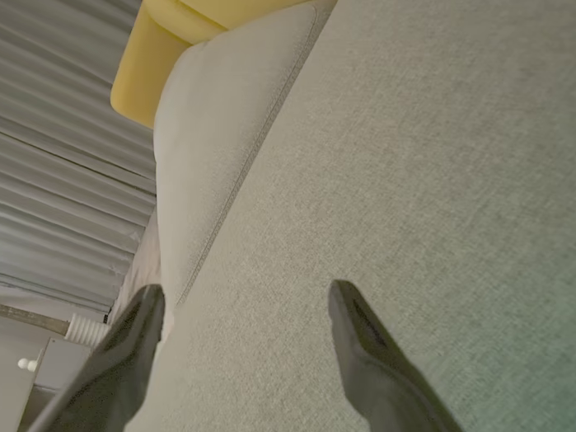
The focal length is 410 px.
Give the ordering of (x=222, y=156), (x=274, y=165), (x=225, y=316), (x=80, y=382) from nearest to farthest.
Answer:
1. (x=80, y=382)
2. (x=225, y=316)
3. (x=274, y=165)
4. (x=222, y=156)

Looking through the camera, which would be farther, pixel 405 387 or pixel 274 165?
pixel 274 165

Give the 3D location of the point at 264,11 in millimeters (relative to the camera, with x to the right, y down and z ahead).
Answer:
(-55, -443, 938)

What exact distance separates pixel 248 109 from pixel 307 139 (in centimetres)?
33.6

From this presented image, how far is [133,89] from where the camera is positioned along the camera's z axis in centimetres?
263.6

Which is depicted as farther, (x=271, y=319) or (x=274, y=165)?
(x=274, y=165)

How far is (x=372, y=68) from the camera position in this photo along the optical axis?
0.876 feet

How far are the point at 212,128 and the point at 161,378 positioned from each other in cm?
46.4

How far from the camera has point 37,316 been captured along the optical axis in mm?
3055

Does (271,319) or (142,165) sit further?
(142,165)

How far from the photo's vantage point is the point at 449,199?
17.3 cm

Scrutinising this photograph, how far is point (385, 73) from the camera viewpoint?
0.818ft

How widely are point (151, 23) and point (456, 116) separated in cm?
272.1

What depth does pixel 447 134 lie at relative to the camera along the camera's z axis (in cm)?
18.8

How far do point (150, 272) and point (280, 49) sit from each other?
2432mm

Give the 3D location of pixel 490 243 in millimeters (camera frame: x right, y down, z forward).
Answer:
(71, 10, 151)

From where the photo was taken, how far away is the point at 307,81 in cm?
37.9

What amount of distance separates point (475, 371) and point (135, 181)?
3793 mm

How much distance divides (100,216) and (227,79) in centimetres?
325.8

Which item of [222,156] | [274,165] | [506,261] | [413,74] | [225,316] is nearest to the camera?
[506,261]

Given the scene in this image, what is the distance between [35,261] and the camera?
356.1 centimetres

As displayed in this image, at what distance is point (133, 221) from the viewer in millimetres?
3724

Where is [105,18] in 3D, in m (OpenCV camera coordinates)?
(-1.423, -1.536, 3.194)
